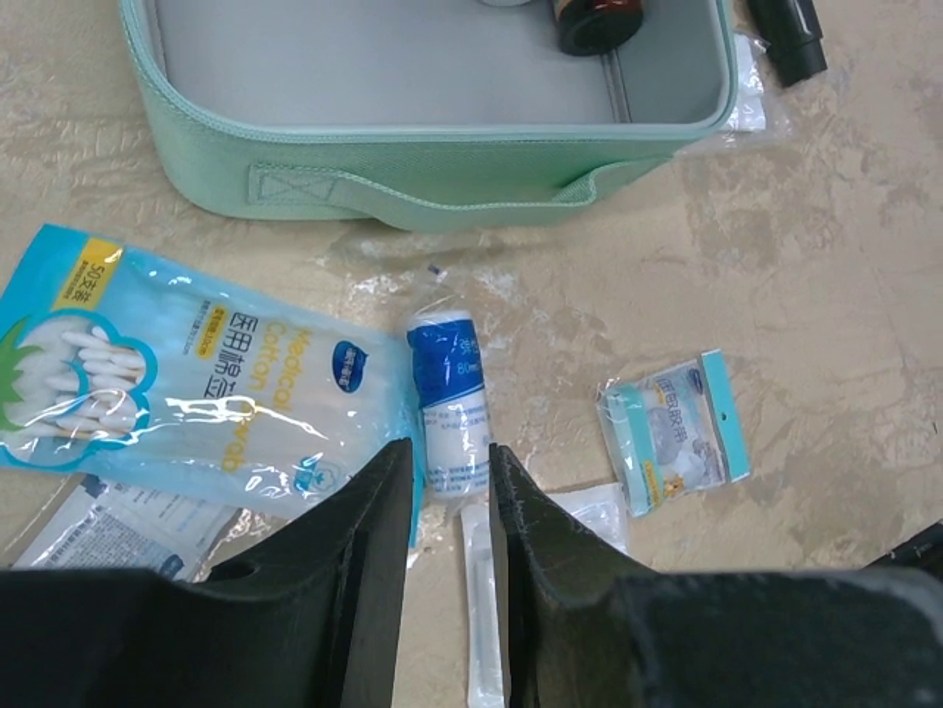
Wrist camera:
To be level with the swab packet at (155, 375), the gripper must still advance 6.0 cm.
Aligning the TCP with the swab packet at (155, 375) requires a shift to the left.
